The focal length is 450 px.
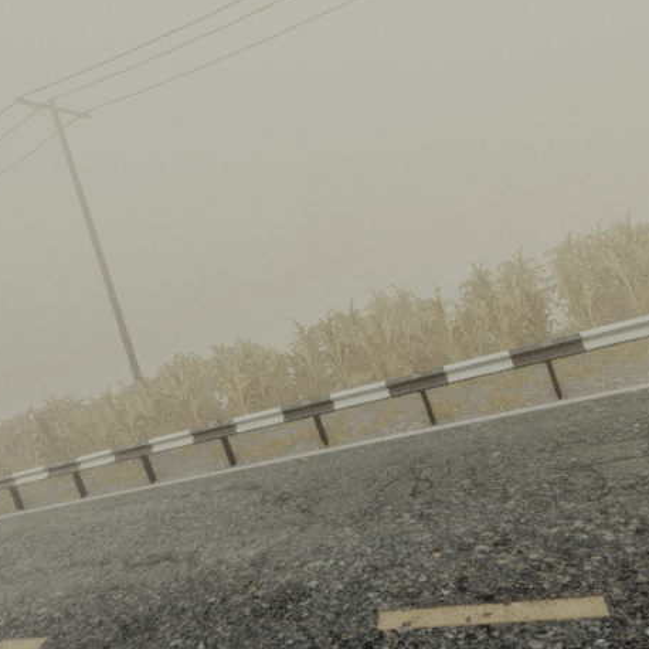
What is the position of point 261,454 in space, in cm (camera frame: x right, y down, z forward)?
(-123, 248, 917)

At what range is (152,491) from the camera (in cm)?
913

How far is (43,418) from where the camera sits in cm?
1385

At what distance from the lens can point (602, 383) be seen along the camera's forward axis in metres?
7.24

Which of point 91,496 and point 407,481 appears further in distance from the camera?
point 91,496

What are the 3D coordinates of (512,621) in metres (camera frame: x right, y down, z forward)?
(1.43, 2.23, 3.74)

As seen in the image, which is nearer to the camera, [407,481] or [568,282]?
[407,481]

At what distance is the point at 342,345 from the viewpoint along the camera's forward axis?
37.4 feet

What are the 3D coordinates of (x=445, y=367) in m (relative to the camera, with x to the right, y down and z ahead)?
(1.93, 0.65, 7.38)

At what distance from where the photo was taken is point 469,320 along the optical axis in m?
9.76

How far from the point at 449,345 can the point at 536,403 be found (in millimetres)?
2334

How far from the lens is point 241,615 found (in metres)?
4.85

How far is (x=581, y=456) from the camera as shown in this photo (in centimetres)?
536

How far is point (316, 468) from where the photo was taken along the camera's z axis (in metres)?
7.51

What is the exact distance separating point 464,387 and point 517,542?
15.0 ft

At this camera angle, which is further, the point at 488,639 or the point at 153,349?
the point at 153,349

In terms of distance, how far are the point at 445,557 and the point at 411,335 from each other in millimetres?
7133

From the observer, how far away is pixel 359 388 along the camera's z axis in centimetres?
788

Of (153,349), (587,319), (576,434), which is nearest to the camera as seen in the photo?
(576,434)

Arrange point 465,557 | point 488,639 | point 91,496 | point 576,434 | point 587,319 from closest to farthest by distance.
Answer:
point 488,639, point 465,557, point 576,434, point 587,319, point 91,496
